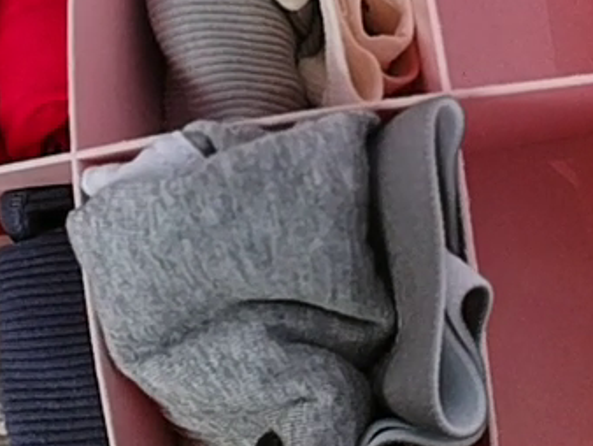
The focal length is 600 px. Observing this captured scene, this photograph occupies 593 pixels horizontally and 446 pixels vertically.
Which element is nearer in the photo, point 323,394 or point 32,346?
point 323,394

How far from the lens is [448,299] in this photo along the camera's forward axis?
0.081 metres

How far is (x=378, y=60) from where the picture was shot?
101 millimetres

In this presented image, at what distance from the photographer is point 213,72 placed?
0.108 metres

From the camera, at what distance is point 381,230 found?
0.288ft

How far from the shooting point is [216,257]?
0.283 feet

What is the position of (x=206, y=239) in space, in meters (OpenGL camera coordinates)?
(-0.013, -0.002, -0.086)

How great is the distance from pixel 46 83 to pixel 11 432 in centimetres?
6.9

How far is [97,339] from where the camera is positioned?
0.090 metres

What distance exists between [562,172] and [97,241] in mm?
111

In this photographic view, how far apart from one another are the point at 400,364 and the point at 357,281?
1.4cm

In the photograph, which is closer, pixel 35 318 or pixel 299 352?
pixel 299 352

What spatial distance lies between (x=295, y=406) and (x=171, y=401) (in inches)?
0.84

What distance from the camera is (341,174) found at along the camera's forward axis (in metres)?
0.086

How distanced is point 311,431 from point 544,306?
0.280ft

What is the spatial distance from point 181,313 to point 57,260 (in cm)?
3.6

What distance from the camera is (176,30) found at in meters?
0.107

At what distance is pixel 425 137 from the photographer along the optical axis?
0.267 ft

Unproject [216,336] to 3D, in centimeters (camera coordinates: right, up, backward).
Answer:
(-1.2, -1.7, -8.8)

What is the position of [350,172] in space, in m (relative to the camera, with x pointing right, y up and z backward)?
(0.008, 0.007, -0.086)
